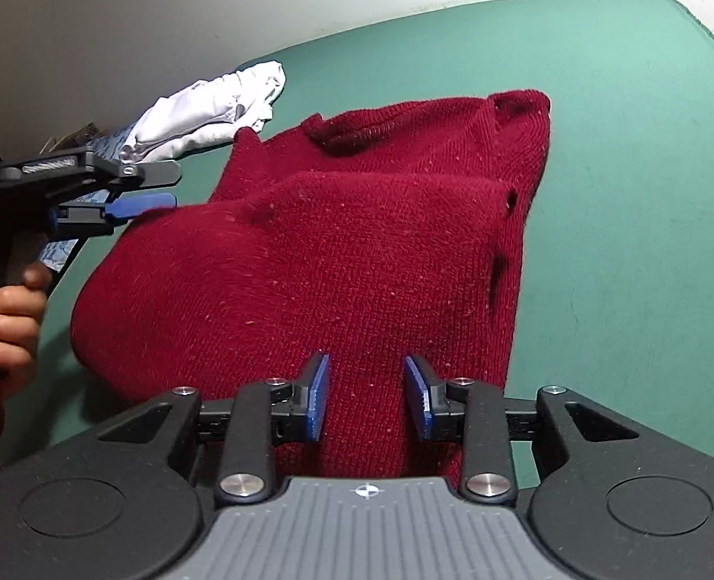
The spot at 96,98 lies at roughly 89 centimetres from the camera.
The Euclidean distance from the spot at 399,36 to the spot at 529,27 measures 19 centimetres.
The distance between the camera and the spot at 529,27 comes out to 40 centimetres.
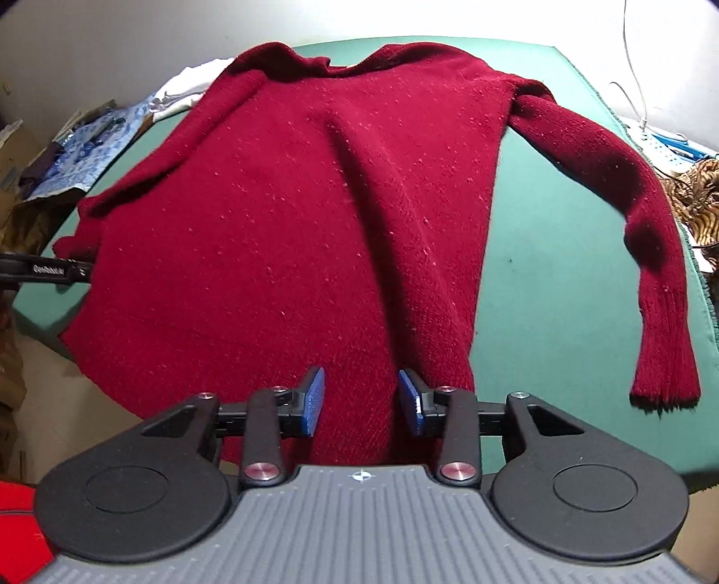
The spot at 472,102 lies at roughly 31 centimetres from the camera.
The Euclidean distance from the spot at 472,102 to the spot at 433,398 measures 34 centimetres.
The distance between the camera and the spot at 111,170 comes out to 44 centimetres.
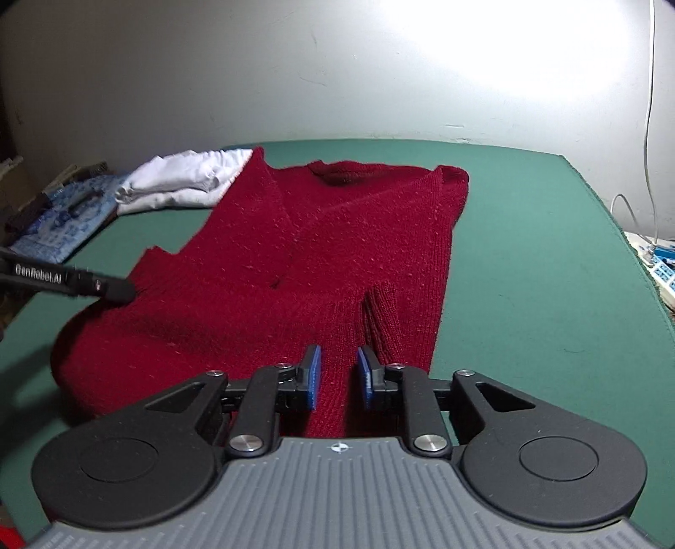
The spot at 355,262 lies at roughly 25 centimetres from the camera.
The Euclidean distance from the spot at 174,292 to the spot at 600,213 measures 51 centimetres.
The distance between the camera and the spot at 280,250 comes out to 28 centimetres.
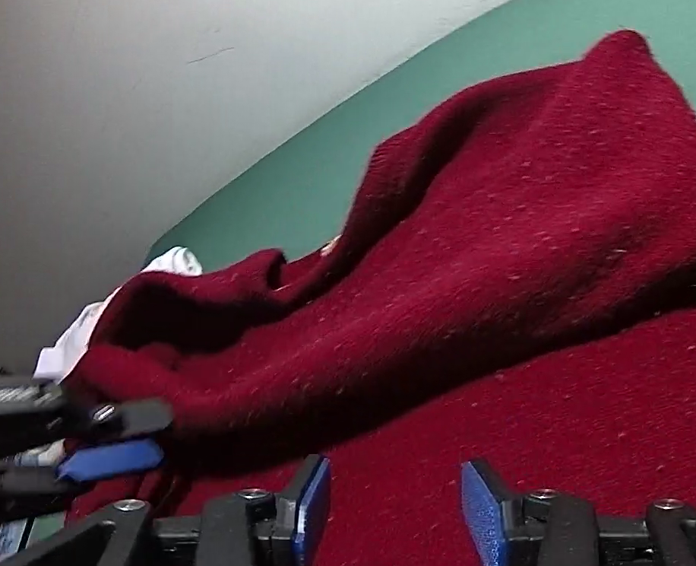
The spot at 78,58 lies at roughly 58 centimetres from the camera.
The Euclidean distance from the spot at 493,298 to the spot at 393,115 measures 30 centimetres.
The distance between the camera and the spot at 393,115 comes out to 46 centimetres.
